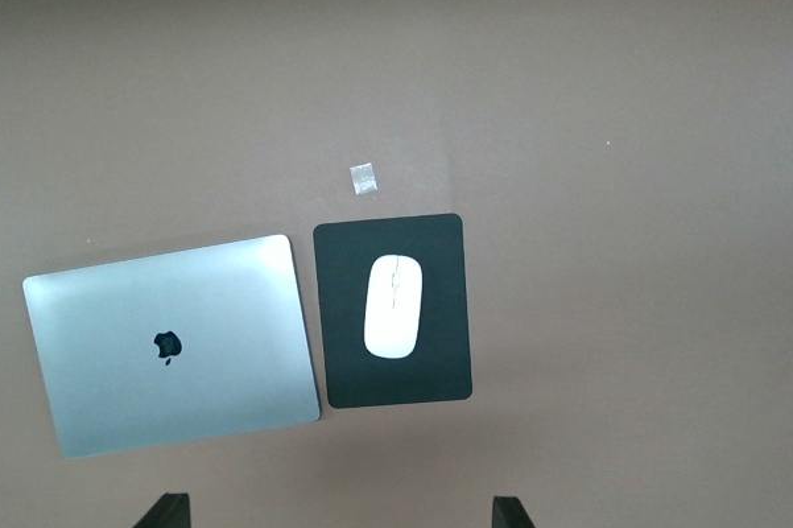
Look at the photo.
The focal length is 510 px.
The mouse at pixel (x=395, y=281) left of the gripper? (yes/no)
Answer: No.
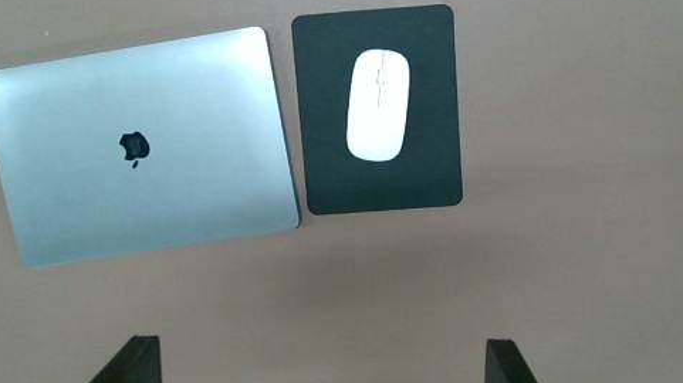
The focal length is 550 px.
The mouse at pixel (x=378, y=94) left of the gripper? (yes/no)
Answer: No.
